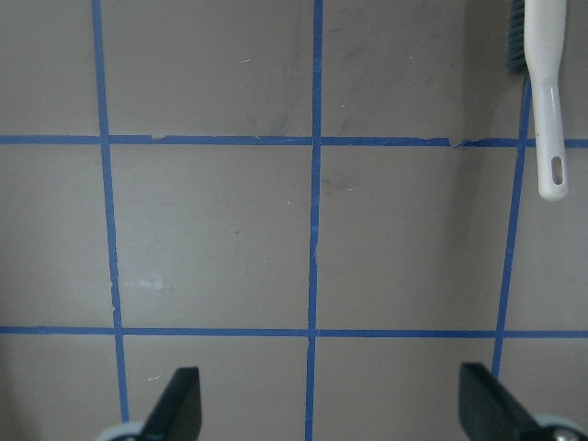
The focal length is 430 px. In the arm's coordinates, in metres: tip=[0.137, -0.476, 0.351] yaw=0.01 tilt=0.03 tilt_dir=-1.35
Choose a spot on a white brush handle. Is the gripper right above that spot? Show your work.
White brush handle: pixel (544, 14)
Spot straight below the gripper: (306, 230)
Offset right in the image ≈ 0.235 m
Offset up in the image ≈ 0.218 m
Image right, in the arm's axes = (cos(yaw), sin(yaw)) = (cos(0.01), sin(0.01)) = (1.000, 0.010)
Image up, in the arm's axes = (-sin(yaw), cos(yaw)) = (-0.010, 1.000)
Move = offset right * image right + offset up * image up = 0.235 * (1.000, 0.010) + 0.218 * (-0.010, 1.000) = (0.233, 0.220) m
Target = tip + move = (0.137, -0.476) + (0.233, 0.220) = (0.370, -0.256) m
Distance to move = sqrt(0.233^2 + 0.220^2) = 0.320 m
Lined up (within 0.02 m)? 0.320 >= 0.02, so no
